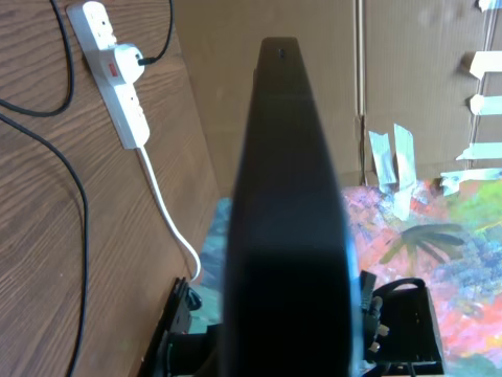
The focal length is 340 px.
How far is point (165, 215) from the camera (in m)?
0.646
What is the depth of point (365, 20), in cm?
80.4
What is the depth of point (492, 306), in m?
1.304
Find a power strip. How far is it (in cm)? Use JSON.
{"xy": [89, 19], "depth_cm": 43.8}
